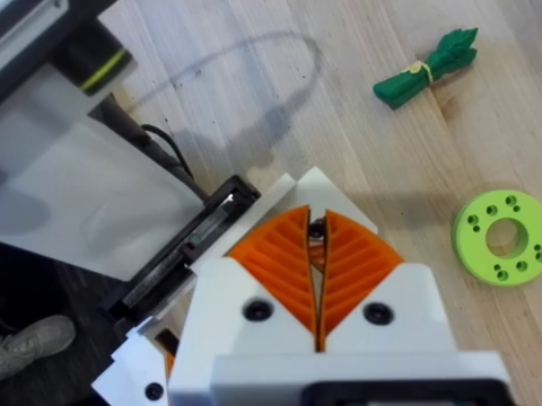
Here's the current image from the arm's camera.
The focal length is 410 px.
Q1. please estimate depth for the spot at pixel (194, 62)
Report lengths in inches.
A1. ~16.5in

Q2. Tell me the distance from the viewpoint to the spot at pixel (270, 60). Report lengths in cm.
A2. ~40.9cm

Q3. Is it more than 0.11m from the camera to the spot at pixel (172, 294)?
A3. yes

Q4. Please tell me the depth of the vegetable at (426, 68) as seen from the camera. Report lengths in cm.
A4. ~37.3cm

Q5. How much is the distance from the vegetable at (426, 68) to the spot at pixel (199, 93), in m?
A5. ~0.221m

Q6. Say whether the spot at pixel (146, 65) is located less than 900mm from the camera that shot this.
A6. yes

